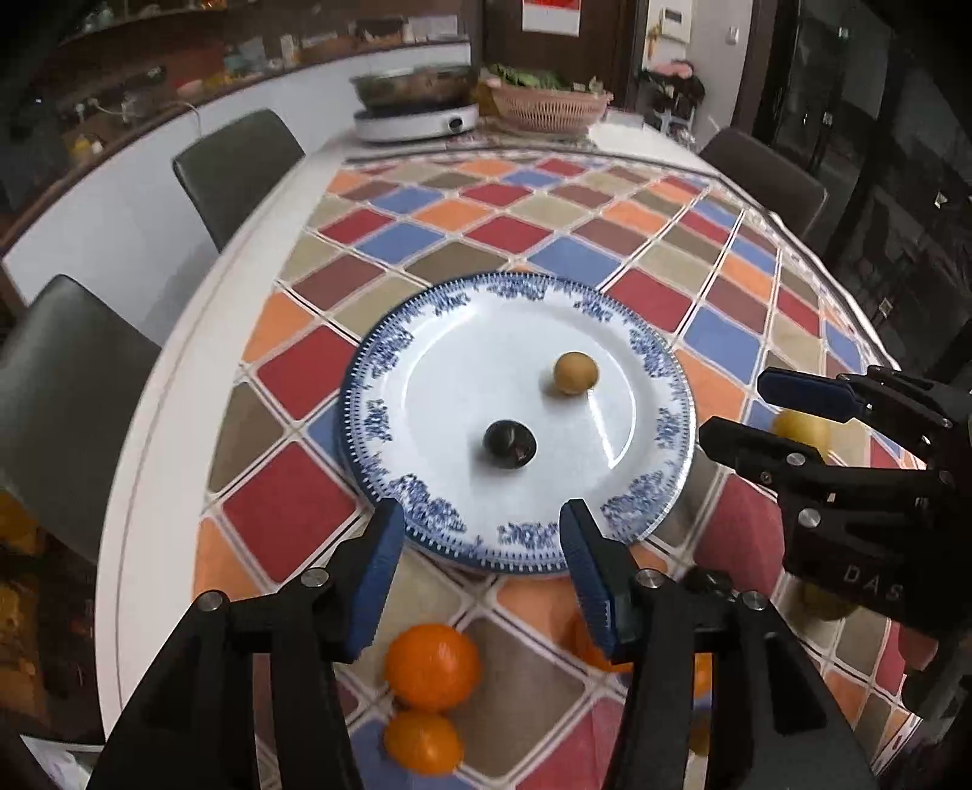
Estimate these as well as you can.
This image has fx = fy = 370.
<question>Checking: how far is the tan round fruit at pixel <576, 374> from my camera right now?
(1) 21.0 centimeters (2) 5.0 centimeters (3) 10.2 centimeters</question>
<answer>1</answer>
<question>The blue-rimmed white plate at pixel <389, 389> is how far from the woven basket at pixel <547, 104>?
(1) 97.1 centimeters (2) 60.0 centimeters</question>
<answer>2</answer>
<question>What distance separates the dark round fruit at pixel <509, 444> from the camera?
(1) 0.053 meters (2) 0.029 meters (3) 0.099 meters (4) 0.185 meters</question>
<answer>4</answer>
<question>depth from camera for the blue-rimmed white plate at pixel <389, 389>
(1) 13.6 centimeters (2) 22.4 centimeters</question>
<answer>2</answer>
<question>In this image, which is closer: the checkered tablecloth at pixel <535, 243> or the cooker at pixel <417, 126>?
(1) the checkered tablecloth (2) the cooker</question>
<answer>1</answer>
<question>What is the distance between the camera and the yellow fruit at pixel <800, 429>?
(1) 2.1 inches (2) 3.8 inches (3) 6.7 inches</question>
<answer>3</answer>
